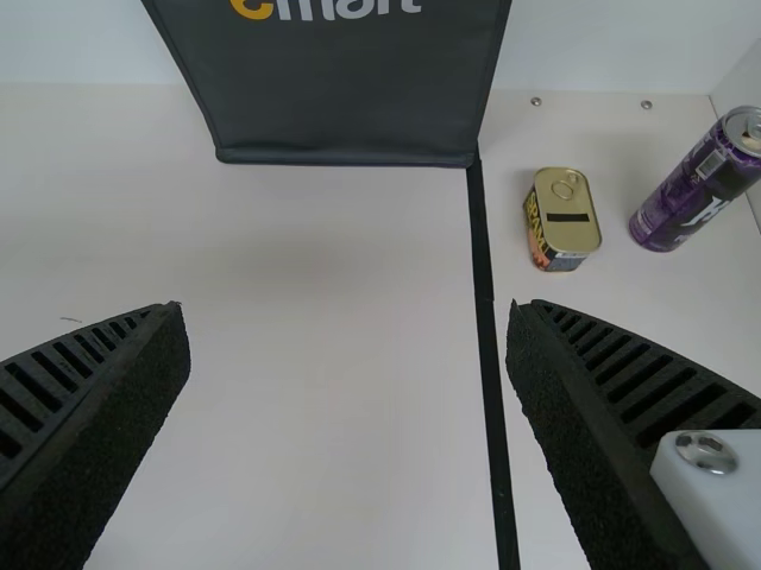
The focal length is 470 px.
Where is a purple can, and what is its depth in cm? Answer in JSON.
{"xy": [719, 169], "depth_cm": 37.9}
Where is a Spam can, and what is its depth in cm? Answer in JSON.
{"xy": [561, 219], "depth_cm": 46.4}
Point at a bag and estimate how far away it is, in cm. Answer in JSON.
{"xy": [300, 82], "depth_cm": 44.8}
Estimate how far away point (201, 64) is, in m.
0.429
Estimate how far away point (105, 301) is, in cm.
47.1
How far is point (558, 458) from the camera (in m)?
0.086
